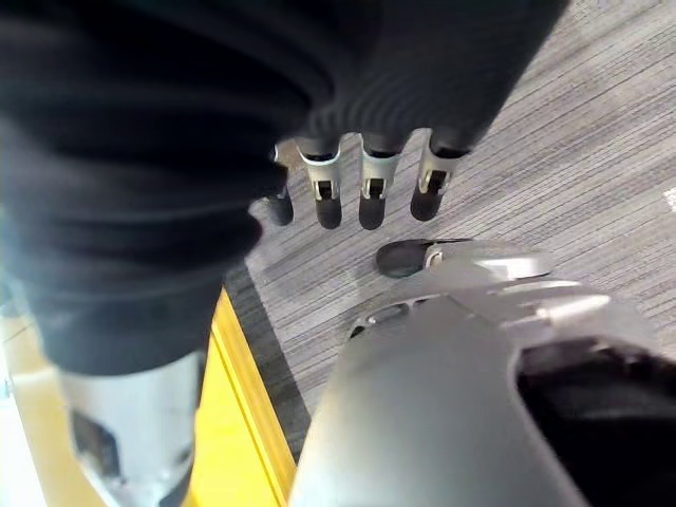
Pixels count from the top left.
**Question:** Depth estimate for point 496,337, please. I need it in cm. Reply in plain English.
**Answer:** Seen from the camera, point 496,337 lies at a depth of 12.7 cm.

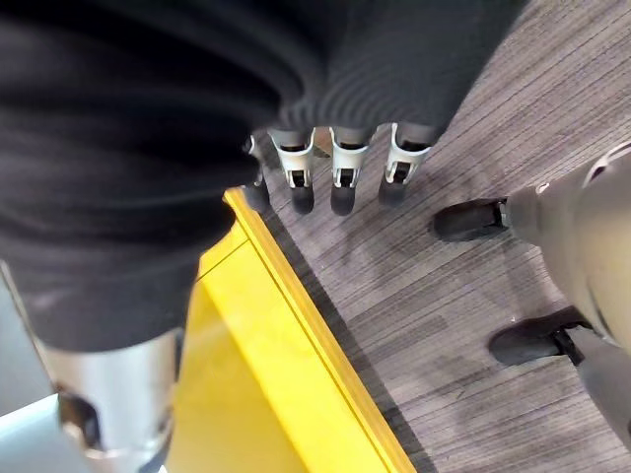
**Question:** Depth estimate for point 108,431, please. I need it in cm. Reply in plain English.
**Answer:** Seen from the camera, point 108,431 lies at a depth of 7.2 cm.

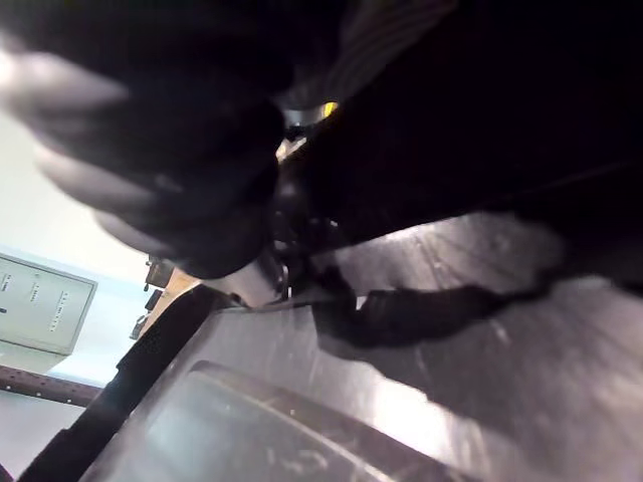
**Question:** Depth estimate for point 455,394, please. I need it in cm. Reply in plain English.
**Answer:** Seen from the camera, point 455,394 lies at a depth of 6.9 cm.

